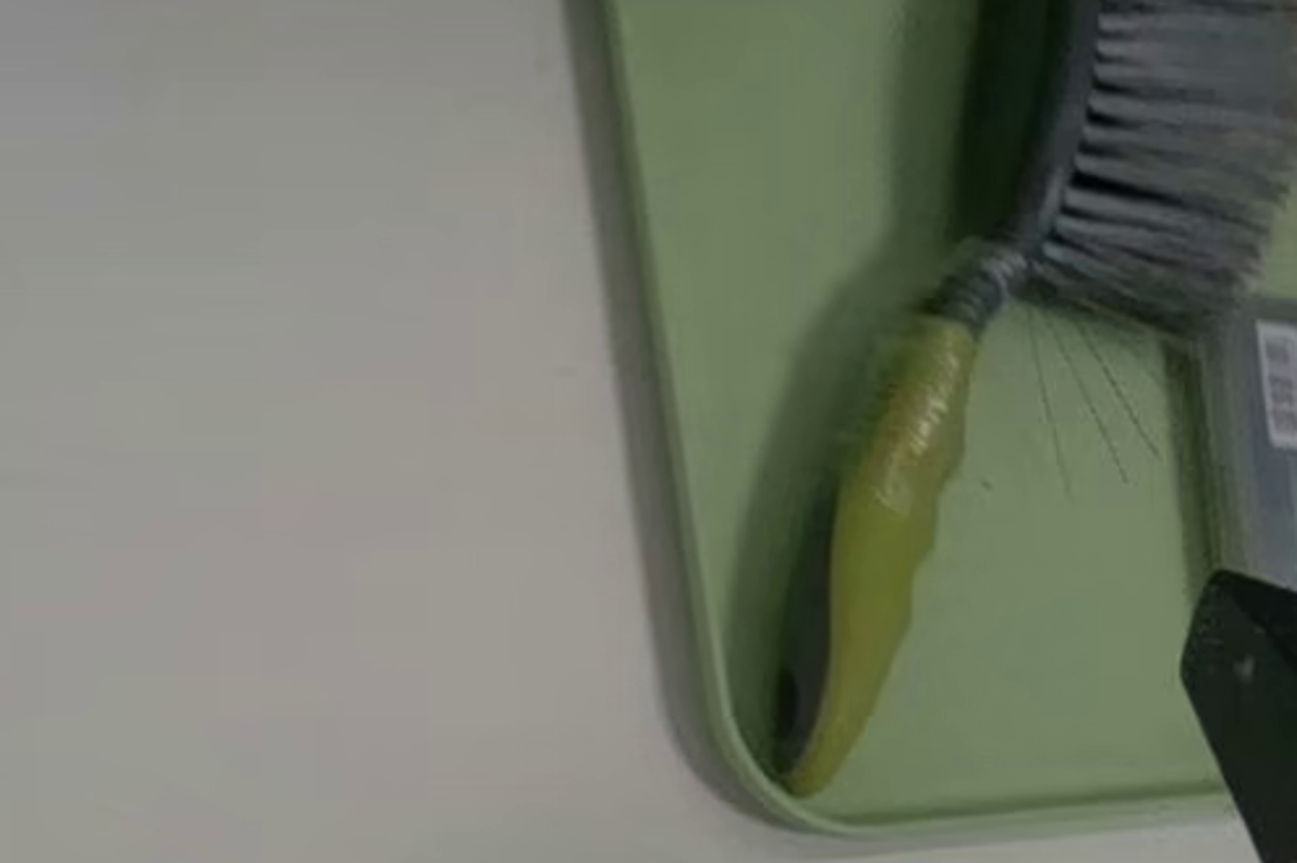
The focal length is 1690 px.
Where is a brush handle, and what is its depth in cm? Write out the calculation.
Location: (853, 605)
Edges: (793, 790), (942, 318)
Size in pixels = √((942 - 793)² + (790 - 318)²) = 495 px
Real size ≈ 11.6 cm
Depth = focal length × real size / size in pixels = 1690 × 11.6 / 495 = 39.6 cm
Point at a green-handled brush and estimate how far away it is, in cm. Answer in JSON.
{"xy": [1144, 35], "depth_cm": 41.4}
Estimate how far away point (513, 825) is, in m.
0.377
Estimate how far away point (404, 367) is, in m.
0.396
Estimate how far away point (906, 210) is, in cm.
43.9
